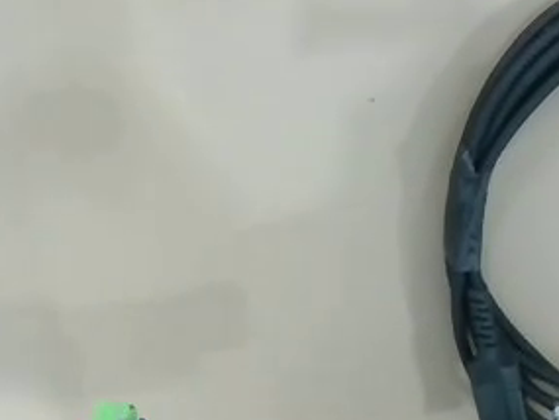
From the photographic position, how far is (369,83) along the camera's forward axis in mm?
234

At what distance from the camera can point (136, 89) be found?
0.262 m

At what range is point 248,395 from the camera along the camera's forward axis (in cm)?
27.7

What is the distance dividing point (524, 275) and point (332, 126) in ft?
0.273

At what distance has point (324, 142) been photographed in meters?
0.243

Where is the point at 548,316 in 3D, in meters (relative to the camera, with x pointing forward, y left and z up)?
(0.232, -0.092, -0.037)

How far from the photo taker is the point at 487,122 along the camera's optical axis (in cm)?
21.4

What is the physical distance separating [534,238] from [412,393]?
0.243 feet

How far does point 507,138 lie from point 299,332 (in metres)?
0.105

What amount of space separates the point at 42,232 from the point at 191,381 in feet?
0.286

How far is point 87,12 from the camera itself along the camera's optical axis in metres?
0.261

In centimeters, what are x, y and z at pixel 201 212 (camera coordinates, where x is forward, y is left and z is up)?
(26.5, 2.9, -0.1)

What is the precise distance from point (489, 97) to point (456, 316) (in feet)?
0.242

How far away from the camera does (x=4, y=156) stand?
28.5 cm

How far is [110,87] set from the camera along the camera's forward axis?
0.868 ft

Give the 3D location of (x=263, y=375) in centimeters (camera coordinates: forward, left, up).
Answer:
(27.3, 0.7, -6.4)

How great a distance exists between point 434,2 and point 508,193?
0.067 meters

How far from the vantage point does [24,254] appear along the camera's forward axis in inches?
11.52
